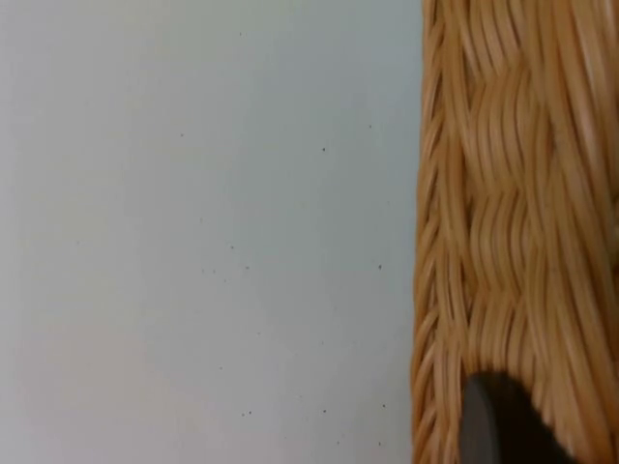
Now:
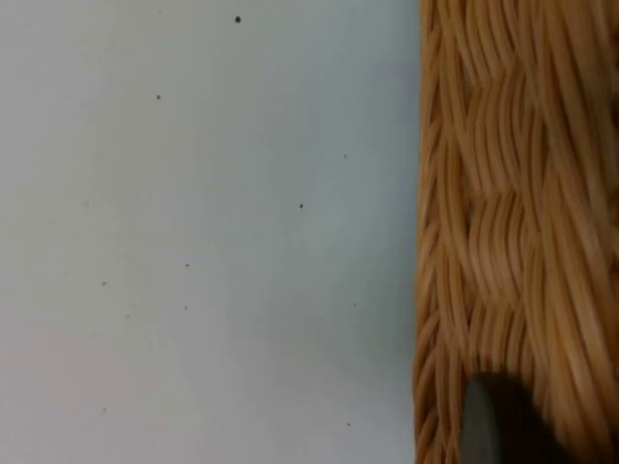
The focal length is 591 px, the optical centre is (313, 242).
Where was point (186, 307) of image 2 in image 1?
[376, 447]
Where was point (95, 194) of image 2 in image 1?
[325, 340]
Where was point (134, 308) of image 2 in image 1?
[338, 441]
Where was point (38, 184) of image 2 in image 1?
[289, 327]
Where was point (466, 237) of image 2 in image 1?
moved
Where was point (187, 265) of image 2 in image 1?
[381, 409]
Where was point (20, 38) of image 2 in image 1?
[296, 217]
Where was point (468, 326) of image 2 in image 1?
moved
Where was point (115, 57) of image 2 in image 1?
[355, 235]
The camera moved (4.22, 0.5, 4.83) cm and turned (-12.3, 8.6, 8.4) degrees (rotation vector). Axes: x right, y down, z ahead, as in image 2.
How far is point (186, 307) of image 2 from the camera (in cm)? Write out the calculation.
Match in image 1: (376, 447)
Lens distortion: small
Corrected for the turn = (376, 447) rotated by (12.3, -8.6, -8.4) degrees = (305, 308)
Parallax in x = 305 − 186 = 119 px
Pixels from centre = 305 − 313 = -8 px
Depth = (focal length × move right − pixels from centre × move ahead) / parallax = (591 × 4.22 − (-8) × 4.83) / 119 = (2494.02 − (-38.64)) / 119 = 2532.66 / 119 = 21.3 cm
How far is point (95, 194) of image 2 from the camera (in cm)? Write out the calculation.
Match in image 1: (325, 340)
Lens distortion: small
Corrected for the turn = (325, 340) rotated by (12.3, -8.6, -8.4) degrees = (241, 216)
Parallax in x = 241 − 95 = 146 px
Pixels from centre = 241 − 313 = -72 px
Depth = (focal length × move right − pixels from centre × move ahead) / parallax = (591 × 4.22 − (-72) × 4.83) / 146 = (2494.02 − (-347.76)) / 146 = 2841.78 / 146 = 19.5 cm
